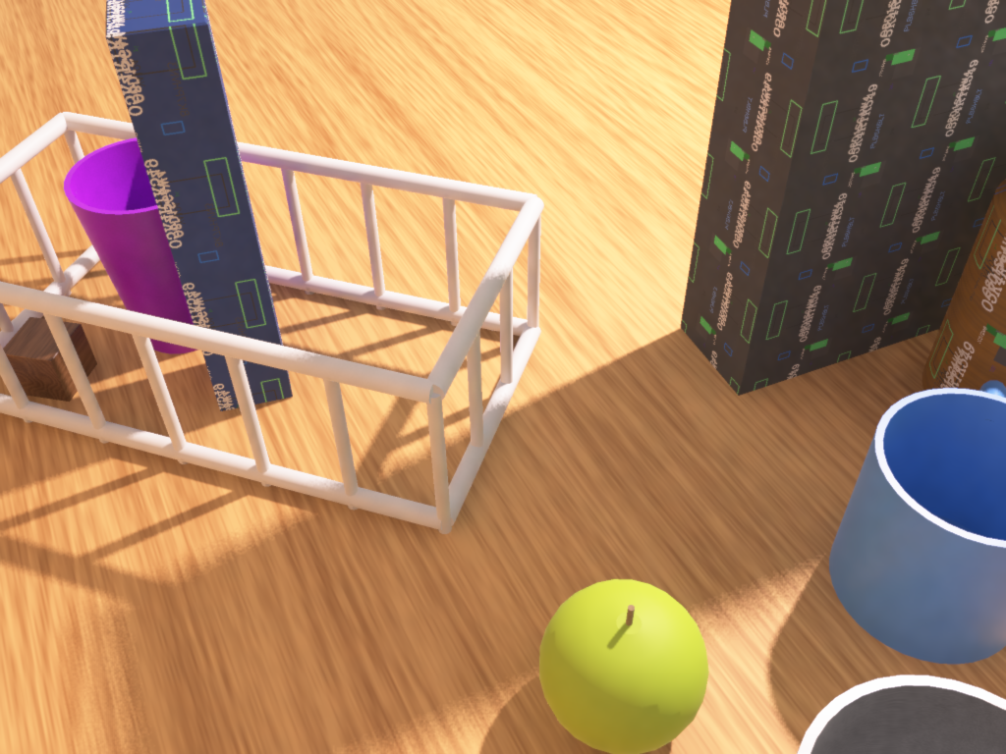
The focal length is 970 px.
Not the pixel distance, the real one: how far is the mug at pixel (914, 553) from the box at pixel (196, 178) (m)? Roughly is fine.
It comes to 0.33m.

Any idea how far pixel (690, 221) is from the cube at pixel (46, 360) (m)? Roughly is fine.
It's about 0.39m.

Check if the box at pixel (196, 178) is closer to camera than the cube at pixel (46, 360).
yes

